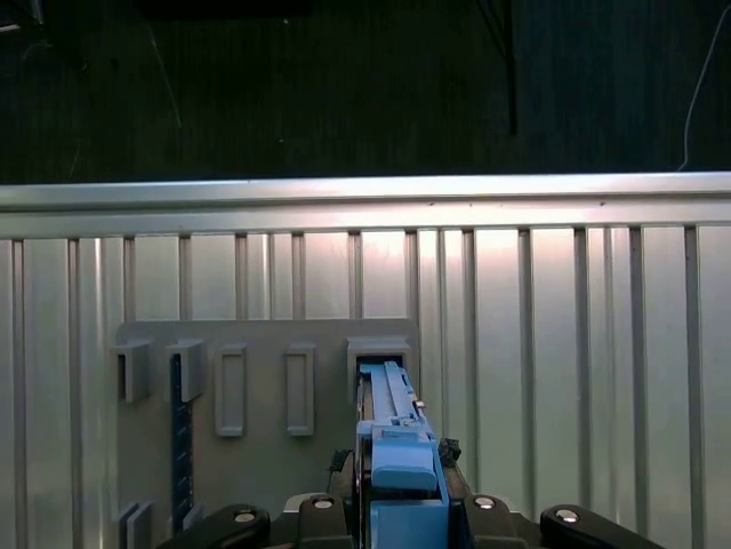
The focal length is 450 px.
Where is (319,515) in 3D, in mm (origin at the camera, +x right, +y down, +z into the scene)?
(-11, 54, 104)

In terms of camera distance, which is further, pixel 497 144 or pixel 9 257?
pixel 497 144

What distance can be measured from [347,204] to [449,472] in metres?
0.21

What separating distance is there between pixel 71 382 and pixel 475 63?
3.731ft

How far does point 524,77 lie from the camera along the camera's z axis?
113.8 centimetres

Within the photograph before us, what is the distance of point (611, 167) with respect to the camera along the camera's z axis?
114.1cm

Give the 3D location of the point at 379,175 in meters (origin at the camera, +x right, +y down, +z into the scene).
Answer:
(0.035, -0.261, 1.136)

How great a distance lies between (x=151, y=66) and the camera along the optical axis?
1141 millimetres

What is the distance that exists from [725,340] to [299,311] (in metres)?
0.30

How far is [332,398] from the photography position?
304 millimetres

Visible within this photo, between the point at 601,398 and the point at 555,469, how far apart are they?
0.195ft

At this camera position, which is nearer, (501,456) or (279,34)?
(501,456)

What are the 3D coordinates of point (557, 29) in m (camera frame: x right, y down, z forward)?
(0.490, -0.638, 1.140)

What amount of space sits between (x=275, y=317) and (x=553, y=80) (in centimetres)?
112.1

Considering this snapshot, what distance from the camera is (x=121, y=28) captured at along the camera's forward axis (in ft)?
3.74

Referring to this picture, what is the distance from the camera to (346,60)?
1137mm

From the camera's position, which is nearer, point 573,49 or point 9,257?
point 9,257

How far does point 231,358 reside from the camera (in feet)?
0.98

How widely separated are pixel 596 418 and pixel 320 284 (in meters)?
0.22

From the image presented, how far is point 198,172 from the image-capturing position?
3.738ft

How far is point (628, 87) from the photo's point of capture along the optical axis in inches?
45.06
